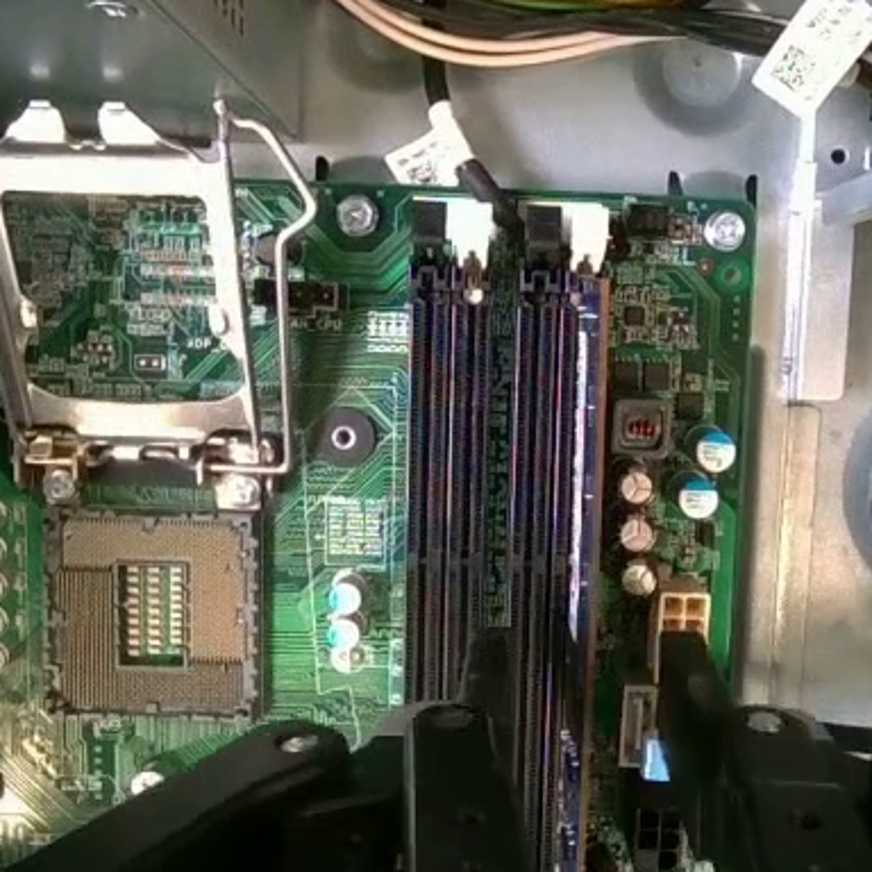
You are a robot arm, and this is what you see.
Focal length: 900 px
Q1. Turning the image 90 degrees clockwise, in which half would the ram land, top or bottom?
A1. bottom

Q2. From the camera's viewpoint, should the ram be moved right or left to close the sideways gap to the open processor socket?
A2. left

